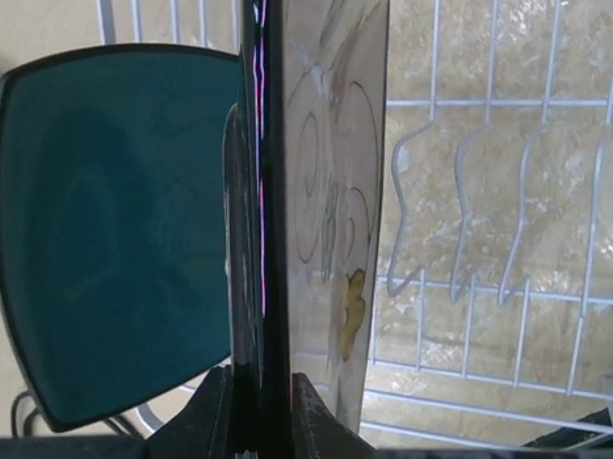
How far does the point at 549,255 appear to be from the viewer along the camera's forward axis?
354 mm

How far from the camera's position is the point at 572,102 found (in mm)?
304

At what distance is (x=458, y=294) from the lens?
1.234 ft

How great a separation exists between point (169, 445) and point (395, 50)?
305 mm

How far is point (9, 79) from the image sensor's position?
0.716 feet

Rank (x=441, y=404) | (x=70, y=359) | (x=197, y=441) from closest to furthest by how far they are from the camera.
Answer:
(x=197, y=441) < (x=70, y=359) < (x=441, y=404)

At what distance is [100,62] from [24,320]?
119mm

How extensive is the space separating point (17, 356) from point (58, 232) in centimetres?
5.7

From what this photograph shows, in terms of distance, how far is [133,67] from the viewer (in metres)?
0.264

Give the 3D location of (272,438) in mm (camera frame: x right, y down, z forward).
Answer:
(-6, 39, 104)

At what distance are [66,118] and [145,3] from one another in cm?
18.4

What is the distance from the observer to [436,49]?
340 millimetres

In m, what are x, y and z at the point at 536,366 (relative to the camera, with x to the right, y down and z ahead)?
(0.148, 0.089, 0.376)

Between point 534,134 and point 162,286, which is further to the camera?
point 534,134

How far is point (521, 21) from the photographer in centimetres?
32.4

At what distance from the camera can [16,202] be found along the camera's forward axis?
0.228 m

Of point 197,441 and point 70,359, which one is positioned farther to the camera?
point 70,359

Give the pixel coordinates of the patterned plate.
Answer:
[322, 181]

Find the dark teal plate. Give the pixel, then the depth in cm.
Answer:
(112,234), 26.8 cm
